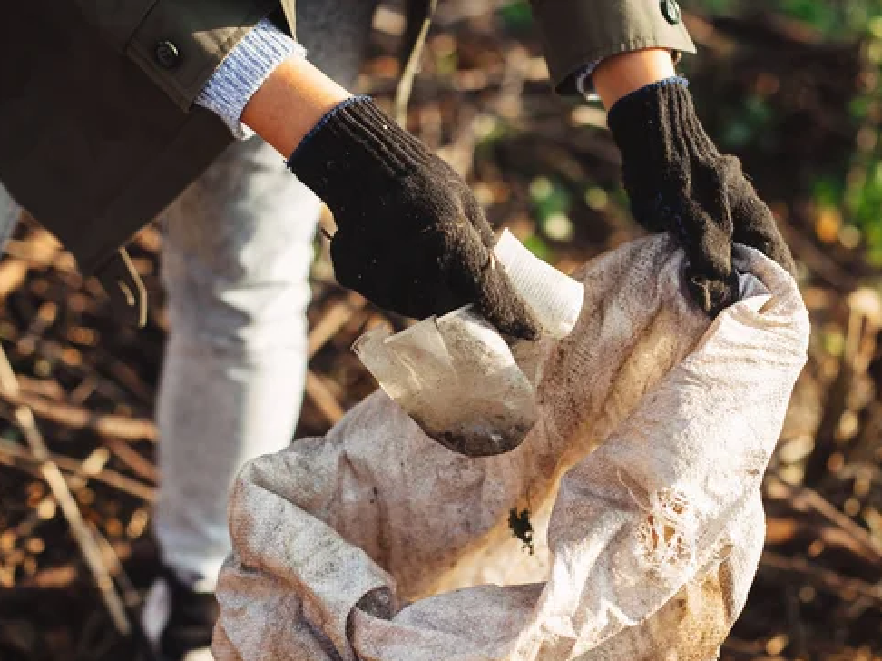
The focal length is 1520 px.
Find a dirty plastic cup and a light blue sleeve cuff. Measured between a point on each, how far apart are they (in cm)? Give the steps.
Dirty plastic cup: at (472, 362), depth ≈ 94.0 cm
Light blue sleeve cuff: at (245, 73), depth ≈ 94.2 cm
Offset across the image ≈ 22.8 cm
Depth offset = 94.2 - 94.0 = 0.2 cm
Straight-line distance = sqrt(offset across the image^2 + depth offset^2) = sqrt(22.8^2 + 0.2^2) = 22.8 cm
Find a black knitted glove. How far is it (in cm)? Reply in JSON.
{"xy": [405, 220], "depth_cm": 90.6}
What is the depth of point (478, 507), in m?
1.085
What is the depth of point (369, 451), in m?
1.066
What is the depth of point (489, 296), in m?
0.925
